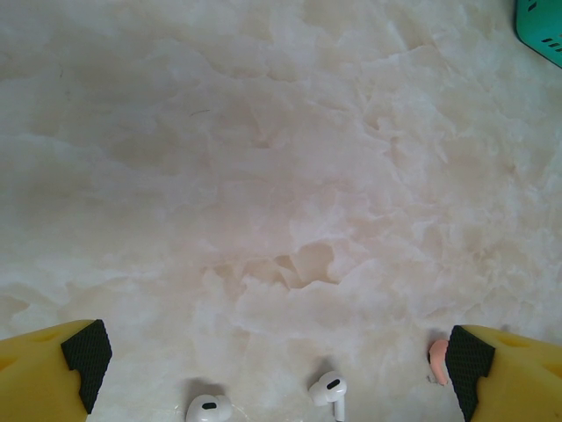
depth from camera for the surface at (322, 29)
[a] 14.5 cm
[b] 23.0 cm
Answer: b
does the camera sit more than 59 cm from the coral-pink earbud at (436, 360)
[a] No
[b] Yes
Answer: a
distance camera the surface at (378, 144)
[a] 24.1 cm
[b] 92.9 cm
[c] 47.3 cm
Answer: a
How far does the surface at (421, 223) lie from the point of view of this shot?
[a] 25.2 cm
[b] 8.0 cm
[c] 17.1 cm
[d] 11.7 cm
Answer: a
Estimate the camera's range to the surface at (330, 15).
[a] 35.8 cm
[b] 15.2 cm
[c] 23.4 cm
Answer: c
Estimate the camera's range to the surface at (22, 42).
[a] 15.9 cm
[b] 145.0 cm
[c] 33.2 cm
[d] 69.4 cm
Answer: a
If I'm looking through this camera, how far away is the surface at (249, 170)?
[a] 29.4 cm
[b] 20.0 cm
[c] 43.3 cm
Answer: b
